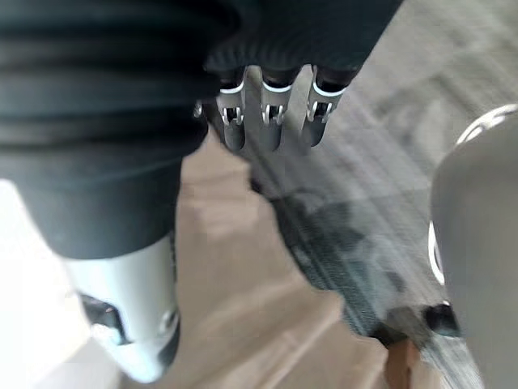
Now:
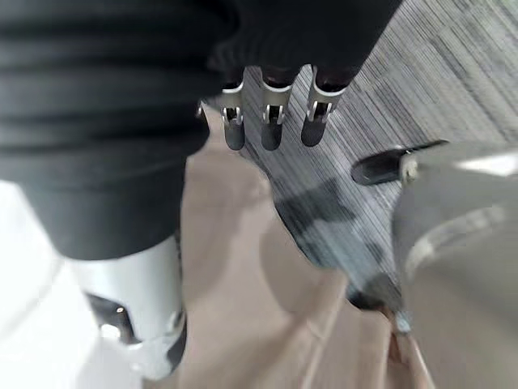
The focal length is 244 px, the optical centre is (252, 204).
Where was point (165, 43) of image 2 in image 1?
on the gripper
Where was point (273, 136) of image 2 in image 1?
on the gripper
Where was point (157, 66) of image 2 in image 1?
on the gripper
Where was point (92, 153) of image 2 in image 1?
on the gripper
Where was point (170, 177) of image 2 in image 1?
on the gripper
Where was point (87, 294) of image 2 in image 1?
on the gripper
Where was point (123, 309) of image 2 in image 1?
on the gripper
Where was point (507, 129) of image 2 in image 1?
out of view
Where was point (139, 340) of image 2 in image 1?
on the gripper
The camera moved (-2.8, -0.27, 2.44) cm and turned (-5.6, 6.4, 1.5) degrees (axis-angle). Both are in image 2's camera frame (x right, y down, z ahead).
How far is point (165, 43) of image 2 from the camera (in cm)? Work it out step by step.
In image 1: it moves with the camera, so can't triangulate
Estimated depth: about 4.7 cm
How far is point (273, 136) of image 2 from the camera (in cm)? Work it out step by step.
In image 1: it moves with the camera, so can't triangulate
Estimated depth: about 19.3 cm
